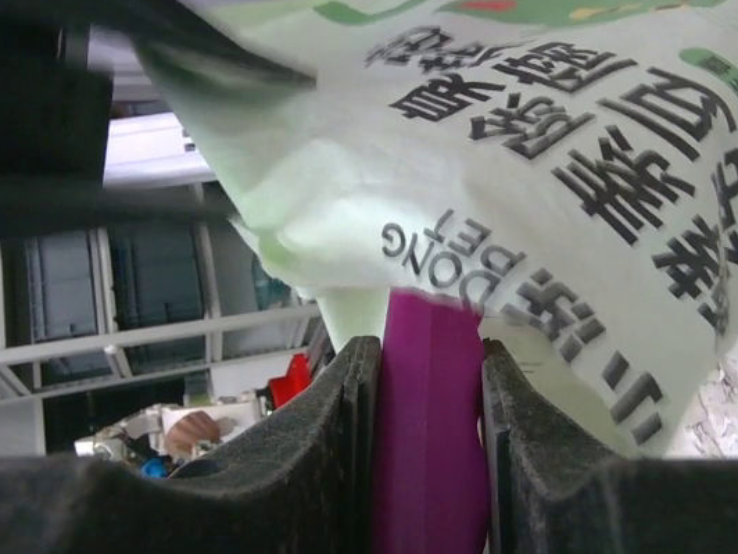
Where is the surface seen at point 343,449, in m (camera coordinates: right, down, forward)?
(-0.004, 0.026, 0.091)

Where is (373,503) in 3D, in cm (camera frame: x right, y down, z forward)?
(0.1, 3.8, 10.1)

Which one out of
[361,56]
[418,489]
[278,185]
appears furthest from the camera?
[361,56]

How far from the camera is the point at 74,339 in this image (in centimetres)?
212.1

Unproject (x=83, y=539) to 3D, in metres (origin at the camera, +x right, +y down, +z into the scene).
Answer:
(-0.016, 0.015, 0.036)

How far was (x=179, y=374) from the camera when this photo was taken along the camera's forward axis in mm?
2382

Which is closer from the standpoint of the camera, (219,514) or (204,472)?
(219,514)

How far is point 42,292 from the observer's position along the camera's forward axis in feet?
6.966

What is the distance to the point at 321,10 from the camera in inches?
7.67

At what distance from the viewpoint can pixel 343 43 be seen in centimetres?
18.3

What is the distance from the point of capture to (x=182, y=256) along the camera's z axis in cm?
215.9

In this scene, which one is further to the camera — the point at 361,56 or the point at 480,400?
the point at 361,56

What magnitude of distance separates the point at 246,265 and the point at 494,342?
228.6 cm

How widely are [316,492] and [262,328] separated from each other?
220.7cm

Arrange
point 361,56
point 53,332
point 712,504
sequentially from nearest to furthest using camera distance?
point 712,504, point 361,56, point 53,332

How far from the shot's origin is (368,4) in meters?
0.193

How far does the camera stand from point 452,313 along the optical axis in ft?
0.417

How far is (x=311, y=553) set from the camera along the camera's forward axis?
0.071 meters

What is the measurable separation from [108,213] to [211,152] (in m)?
0.047

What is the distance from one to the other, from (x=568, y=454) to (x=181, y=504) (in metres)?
0.048

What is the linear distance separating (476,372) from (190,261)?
7.013ft
